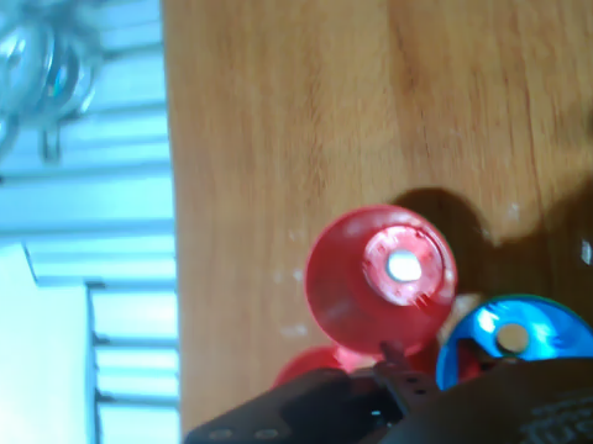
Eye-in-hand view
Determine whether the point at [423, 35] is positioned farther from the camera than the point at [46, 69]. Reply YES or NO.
NO
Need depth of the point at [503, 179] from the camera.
34.9 cm.
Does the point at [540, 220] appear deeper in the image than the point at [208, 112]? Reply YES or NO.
NO
